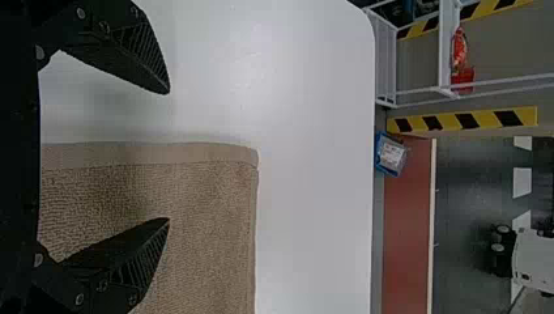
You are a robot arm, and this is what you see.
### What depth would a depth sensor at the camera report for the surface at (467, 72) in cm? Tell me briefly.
It's about 149 cm away.

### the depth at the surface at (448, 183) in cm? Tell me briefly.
Close to 295 cm.

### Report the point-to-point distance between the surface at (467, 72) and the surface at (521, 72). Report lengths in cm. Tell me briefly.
About 25 cm, straight-line.

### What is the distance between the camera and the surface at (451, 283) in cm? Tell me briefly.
I'd say 304 cm.

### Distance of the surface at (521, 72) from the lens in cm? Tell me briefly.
That's 144 cm.

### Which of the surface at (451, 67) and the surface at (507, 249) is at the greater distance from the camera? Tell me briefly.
The surface at (507, 249), I'd say.

